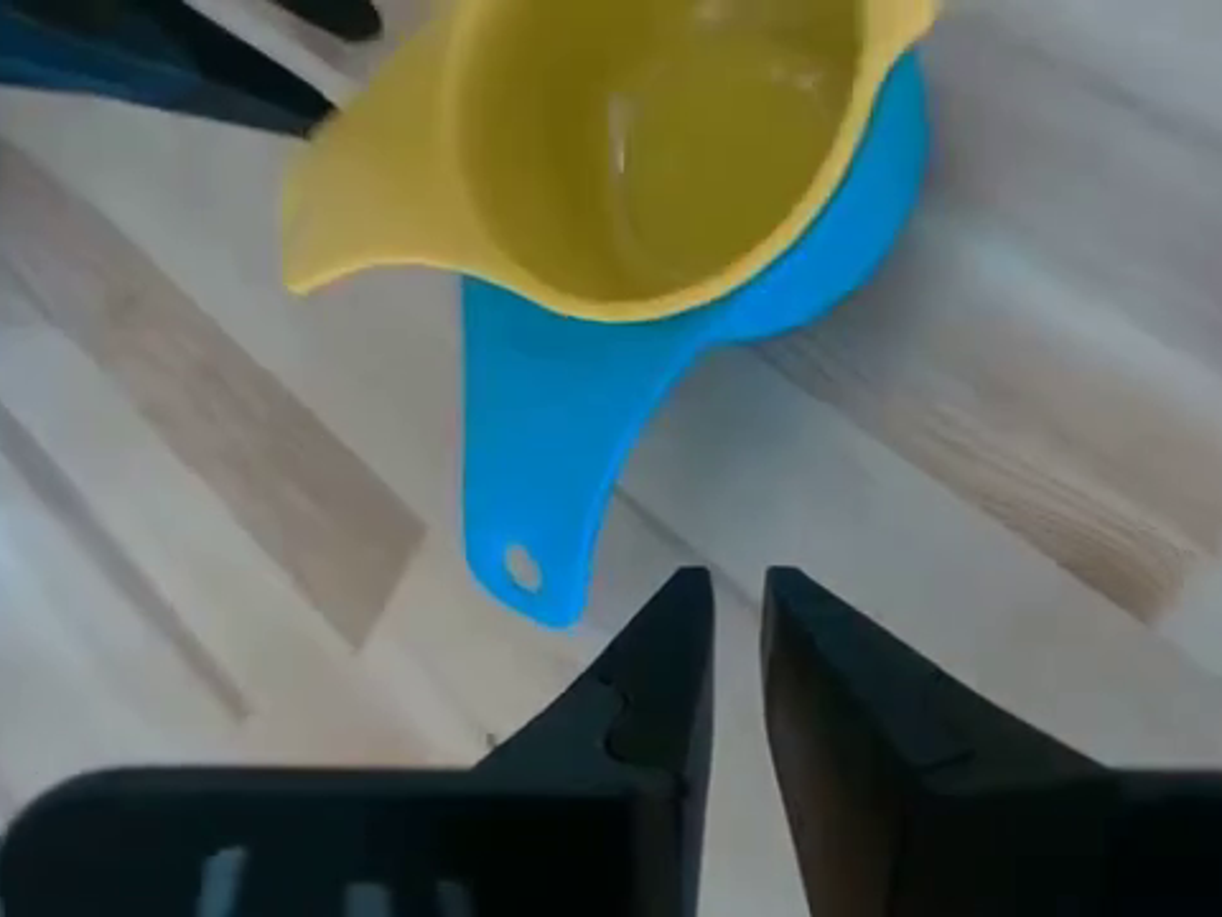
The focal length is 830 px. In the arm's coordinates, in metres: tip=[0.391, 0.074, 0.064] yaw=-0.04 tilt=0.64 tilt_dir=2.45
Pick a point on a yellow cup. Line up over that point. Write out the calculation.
Yellow cup: pixel (459, 182)
Going straight down, the gripper lands at: (885, 558)
Offset right in the image ≈ -0.047 m
Offset up in the image ≈ 0.062 m
Image right, in the arm's axes = (cos(yaw), sin(yaw)) = (cos(-0.04), sin(-0.04)) = (0.999, -0.040)
Image up, in the arm's axes = (-sin(yaw), cos(yaw)) = (0.040, 0.999)
Move = offset right · image right + offset up · image up = -0.047 · (0.999, -0.040) + 0.062 · (0.040, 0.999) = (-0.044, 0.064) m
Goal = tip + move = (0.391, 0.074) + (-0.044, 0.064) = (0.347, 0.138) m
Length of the move = √((-0.044)² + 0.064²) = 0.078 m
Lined up to begin with (within 0.02 m)? 0.078 ≥ 0.02, so no
